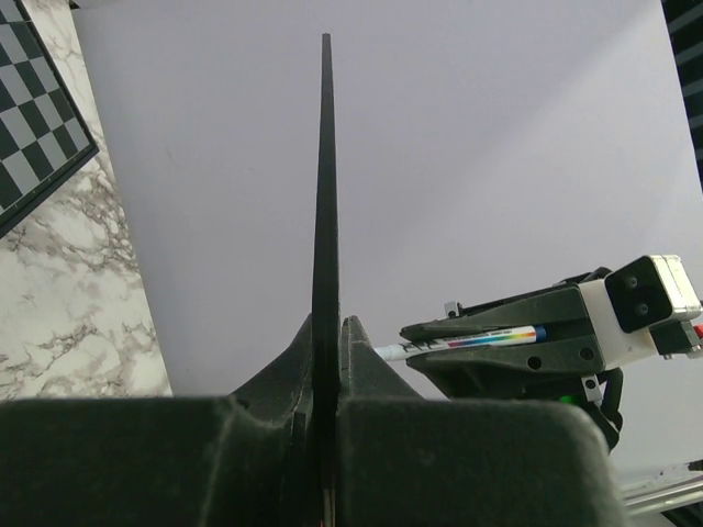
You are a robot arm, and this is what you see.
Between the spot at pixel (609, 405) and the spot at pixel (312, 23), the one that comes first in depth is the spot at pixel (609, 405).
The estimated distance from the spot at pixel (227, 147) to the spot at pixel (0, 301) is 412 millimetres.
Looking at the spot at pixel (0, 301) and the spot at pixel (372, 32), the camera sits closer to the spot at pixel (0, 301).
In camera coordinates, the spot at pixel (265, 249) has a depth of 713 millimetres.
